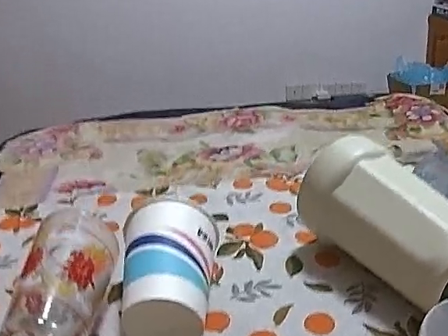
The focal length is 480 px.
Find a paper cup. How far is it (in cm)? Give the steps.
Position in the image: (171, 237)
Endpoints: (123, 273), (211, 277)
Size in the image = √((211 − 123)² + (277 − 273)²) = 88 px
Real size ≈ 5.5 cm
Depth = focal length × real size ÷ size in the image = 480 × 5.5 ÷ 88 = 30.0 cm
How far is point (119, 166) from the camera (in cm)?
114.0
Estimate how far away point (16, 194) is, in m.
0.979
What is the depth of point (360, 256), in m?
0.337
